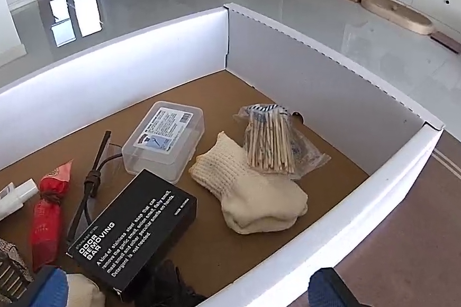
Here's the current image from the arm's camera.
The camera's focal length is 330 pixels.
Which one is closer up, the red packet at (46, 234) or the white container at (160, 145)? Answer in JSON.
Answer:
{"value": "red packet"}
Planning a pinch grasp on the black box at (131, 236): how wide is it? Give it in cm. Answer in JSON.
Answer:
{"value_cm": 6.2}
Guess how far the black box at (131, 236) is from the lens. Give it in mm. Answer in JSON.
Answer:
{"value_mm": 251}
